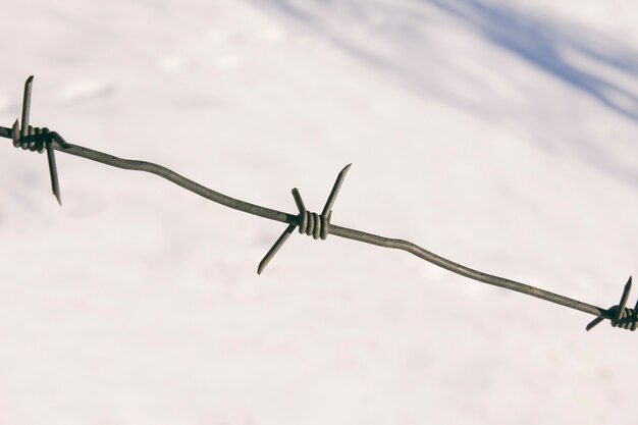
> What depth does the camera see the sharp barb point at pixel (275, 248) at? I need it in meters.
approximately 0.349 meters
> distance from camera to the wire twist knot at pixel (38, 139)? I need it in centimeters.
approximately 34.5 centimeters
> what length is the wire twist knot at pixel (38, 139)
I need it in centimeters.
approximately 3.9 centimeters
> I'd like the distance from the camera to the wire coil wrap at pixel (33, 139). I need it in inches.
approximately 13.6 inches
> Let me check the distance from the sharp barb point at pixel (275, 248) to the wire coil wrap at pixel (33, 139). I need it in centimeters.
approximately 8.2 centimeters
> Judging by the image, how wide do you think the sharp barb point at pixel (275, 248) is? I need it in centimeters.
approximately 0.2 centimeters
